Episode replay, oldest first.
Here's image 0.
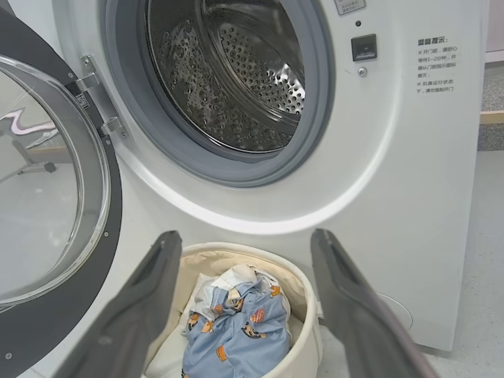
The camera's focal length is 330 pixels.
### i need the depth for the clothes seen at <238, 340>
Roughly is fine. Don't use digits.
four hundred seven millimetres

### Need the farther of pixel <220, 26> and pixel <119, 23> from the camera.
pixel <220, 26>

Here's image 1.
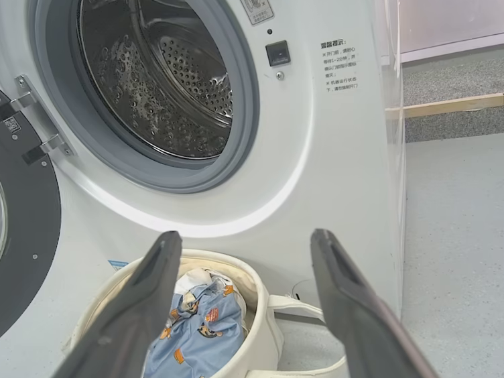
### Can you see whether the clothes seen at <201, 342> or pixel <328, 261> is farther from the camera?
the clothes seen at <201, 342>

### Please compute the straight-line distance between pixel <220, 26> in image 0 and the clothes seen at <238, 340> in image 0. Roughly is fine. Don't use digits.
six hundred eight millimetres

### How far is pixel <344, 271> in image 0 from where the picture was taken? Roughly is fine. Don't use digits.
eighty-two millimetres

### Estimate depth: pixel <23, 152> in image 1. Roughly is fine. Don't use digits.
four hundred eighty-eight millimetres

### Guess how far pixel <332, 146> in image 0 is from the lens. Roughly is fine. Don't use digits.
three hundred ninety-three millimetres

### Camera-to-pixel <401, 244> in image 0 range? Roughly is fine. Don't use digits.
four hundred six millimetres

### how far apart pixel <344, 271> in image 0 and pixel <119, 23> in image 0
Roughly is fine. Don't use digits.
four hundred seventy-three millimetres

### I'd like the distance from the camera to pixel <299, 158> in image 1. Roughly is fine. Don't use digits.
three hundred ninety-nine millimetres

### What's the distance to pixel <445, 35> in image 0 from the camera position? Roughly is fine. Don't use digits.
two hundred sixty-three millimetres

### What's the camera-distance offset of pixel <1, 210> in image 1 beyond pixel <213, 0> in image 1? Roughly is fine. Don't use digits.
one hundred thirty-eight millimetres

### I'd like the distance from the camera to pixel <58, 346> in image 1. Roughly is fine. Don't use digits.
seven hundred thirty-four millimetres

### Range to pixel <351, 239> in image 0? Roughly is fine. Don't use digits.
four hundred thirty-eight millimetres

